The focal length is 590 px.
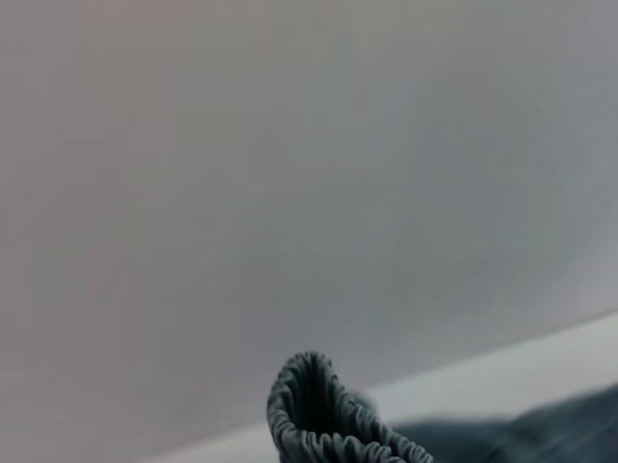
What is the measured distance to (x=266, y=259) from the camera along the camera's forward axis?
347mm

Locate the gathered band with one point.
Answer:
(323,420)

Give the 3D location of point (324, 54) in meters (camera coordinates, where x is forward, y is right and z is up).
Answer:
(0.330, 0.013, 0.101)

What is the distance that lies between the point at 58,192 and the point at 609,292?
0.53m

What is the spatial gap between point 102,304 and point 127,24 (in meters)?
0.14

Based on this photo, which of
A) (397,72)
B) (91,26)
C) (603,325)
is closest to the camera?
(91,26)

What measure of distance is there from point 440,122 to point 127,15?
215mm

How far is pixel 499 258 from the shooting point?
18.44 inches

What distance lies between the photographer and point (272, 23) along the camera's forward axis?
1.009 feet

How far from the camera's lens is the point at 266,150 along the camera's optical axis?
0.33m

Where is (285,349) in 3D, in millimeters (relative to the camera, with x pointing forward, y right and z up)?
(379, -11, -74)

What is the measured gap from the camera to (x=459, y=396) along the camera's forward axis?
477mm

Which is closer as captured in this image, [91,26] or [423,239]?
[91,26]

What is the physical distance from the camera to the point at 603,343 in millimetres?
607

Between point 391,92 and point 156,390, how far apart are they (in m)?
0.23

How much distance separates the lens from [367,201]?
37.7 cm

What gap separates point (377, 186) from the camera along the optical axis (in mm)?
379

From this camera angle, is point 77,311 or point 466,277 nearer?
point 77,311
